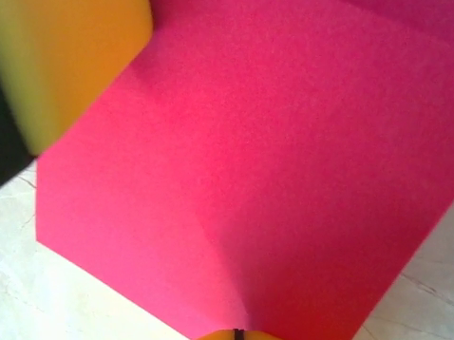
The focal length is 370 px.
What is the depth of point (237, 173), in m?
0.080
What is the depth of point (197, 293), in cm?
10.0
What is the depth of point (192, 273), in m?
0.097
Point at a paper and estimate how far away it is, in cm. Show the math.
Position in the image: (269, 171)
Edge pixels: (155, 24), (445, 211)
Size in the image = √((445 − 155)² + (211 − 24)²) = 345 px
True size ≈ 6.5 cm
Depth = focal length × true size ÷ size in the image = 370 × 6.5 ÷ 345 = 7.0 cm
